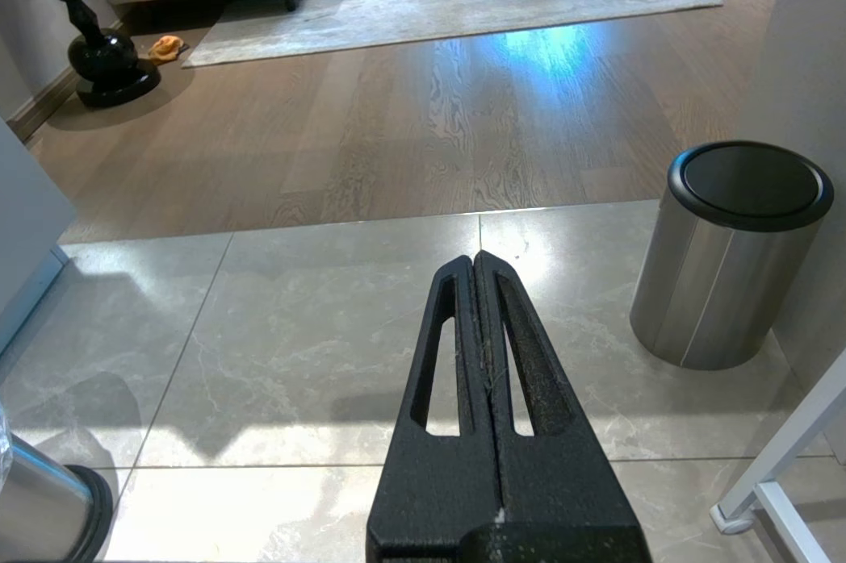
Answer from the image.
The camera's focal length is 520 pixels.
Measured from the camera, the trash bin located at (747,196) is 69 cm away.
The width of the trash bin located at (747,196) is 20 cm.
Lengthwise, the trash bin located at (747,196) comes in at around 36 cm.
